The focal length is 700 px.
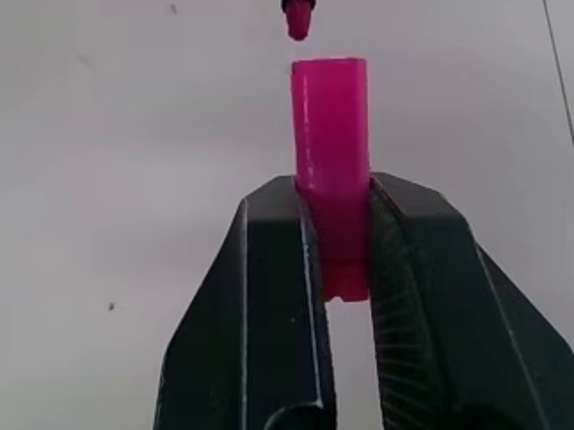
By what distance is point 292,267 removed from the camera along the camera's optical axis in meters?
0.074

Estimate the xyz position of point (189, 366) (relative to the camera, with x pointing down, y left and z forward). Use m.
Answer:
(0.014, 0.009, 0.066)

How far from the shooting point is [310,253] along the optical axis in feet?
0.252

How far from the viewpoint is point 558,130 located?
0.292 metres

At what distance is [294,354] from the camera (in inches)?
2.58

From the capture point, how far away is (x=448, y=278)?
0.232 feet

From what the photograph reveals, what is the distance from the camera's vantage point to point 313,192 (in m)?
0.094

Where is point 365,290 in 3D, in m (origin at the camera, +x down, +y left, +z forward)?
(0.010, -0.010, 0.095)

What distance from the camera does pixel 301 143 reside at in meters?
0.094

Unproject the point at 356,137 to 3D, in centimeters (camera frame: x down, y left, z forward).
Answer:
(-1.0, -0.9, 9.4)

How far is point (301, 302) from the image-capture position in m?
0.070

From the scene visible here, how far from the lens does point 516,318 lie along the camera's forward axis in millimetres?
69
